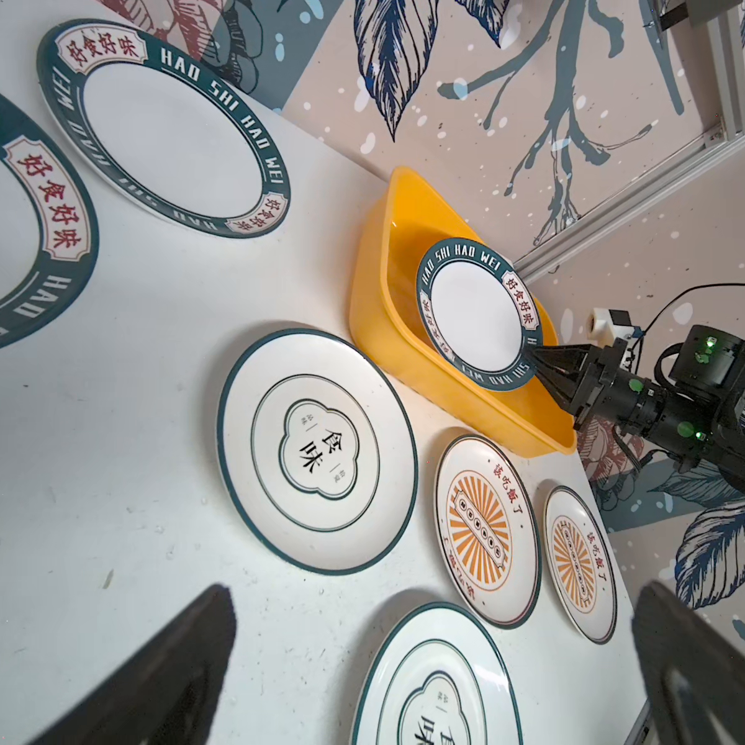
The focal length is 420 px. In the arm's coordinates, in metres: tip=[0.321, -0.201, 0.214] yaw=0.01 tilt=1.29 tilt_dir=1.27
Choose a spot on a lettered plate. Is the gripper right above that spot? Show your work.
Lettered plate: pixel (316, 438)
Spot straight below the gripper: (119, 675)
Gap right in the picture ≈ 0.077 m
Gap up in the picture ≈ 0.149 m
Picture right, in the arm's axes = (cos(yaw), sin(yaw)) = (cos(0.01), sin(0.01)) = (1.000, 0.010)
Picture up, in the arm's axes = (-sin(yaw), cos(yaw)) = (-0.010, 1.000)
Move = gap right · picture right + gap up · picture up = 0.077 · (1.000, 0.010) + 0.149 · (-0.010, 1.000) = (0.076, 0.150) m
Goal = tip + move = (0.321, -0.201) + (0.076, 0.150) = (0.397, -0.051) m
Distance to move = √(0.076² + 0.150²) = 0.168 m
Lined up (within 0.02 m)? 0.168 ≥ 0.02, so no
